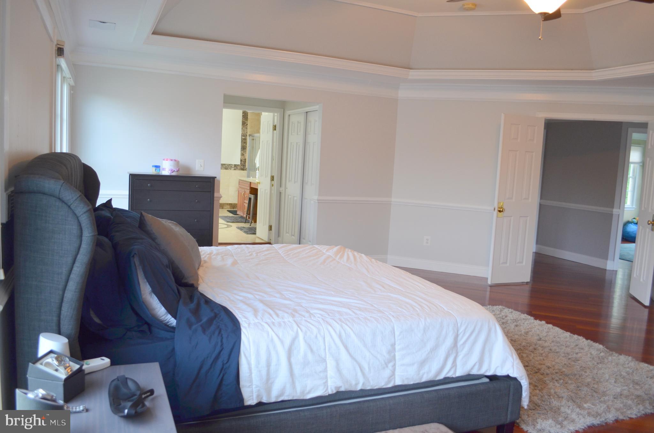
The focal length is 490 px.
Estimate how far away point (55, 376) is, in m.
1.462
